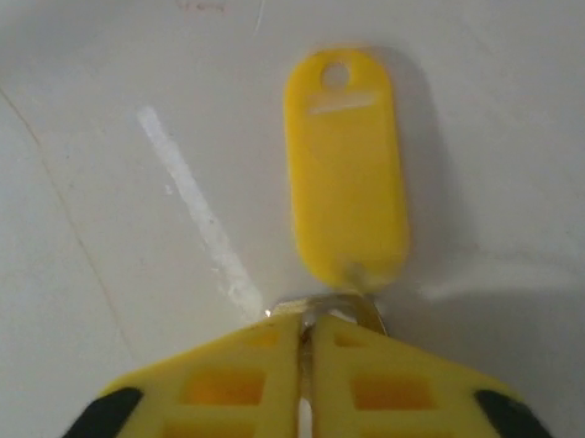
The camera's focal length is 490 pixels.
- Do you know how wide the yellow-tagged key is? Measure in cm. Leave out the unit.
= 2.3
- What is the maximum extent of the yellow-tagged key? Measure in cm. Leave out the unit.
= 4.9
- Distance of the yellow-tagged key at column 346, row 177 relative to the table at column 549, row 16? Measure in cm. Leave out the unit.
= 5.0
